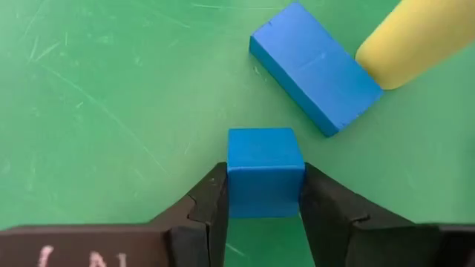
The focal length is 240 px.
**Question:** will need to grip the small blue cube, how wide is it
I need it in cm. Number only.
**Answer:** 3.0

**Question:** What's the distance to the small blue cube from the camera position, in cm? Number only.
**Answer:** 9.6

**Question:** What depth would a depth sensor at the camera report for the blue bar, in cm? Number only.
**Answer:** 10.7

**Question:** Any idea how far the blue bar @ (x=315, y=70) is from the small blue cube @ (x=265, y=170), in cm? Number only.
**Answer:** 5.0

